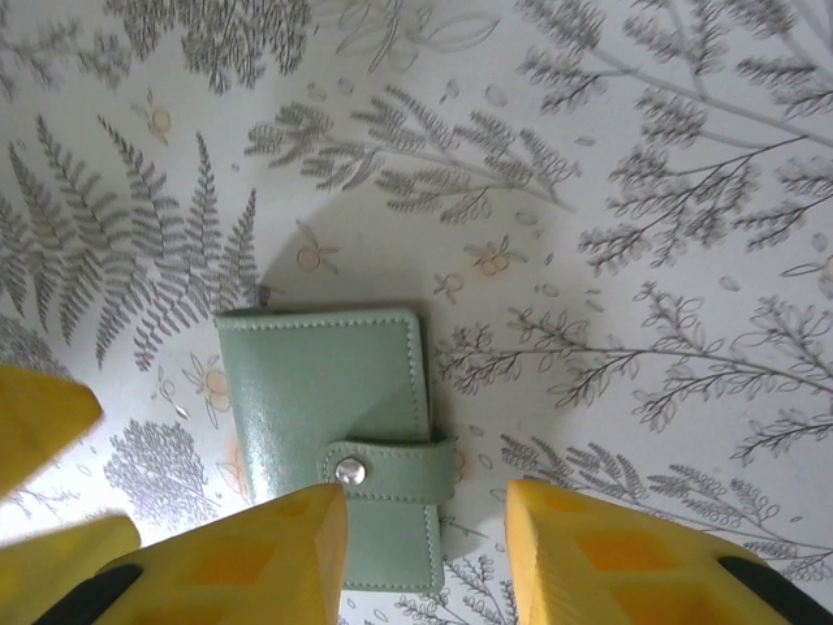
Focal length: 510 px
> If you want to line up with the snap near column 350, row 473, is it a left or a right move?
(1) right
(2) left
2
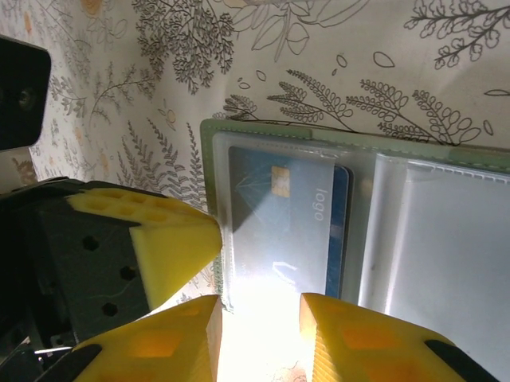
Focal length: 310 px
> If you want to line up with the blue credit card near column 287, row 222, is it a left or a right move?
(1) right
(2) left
1
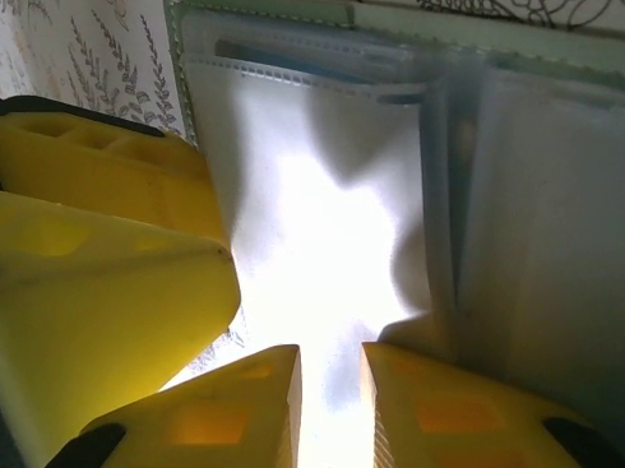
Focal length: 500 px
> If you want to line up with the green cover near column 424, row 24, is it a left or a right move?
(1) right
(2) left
1
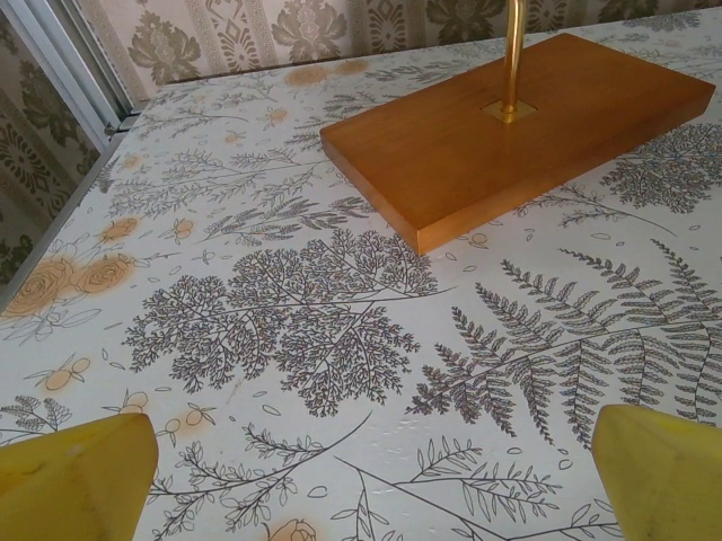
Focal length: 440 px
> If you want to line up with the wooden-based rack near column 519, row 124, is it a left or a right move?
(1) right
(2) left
1
